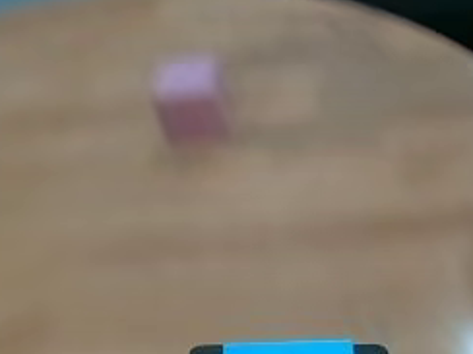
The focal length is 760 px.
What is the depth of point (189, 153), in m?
0.379
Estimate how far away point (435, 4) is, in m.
1.022
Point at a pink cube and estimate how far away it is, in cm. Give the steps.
Location: (192, 107)
Opposite edges: (183, 59), (196, 139)
Size in pixels = sqrt((196 - 183)^2 + (139 - 59)^2) = 81 px
Real size ≈ 4.1 cm
Depth = focal length * real size / size in pixels = 760 * 4.1 / 81 = 38.5 cm
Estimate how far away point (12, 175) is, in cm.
39.6
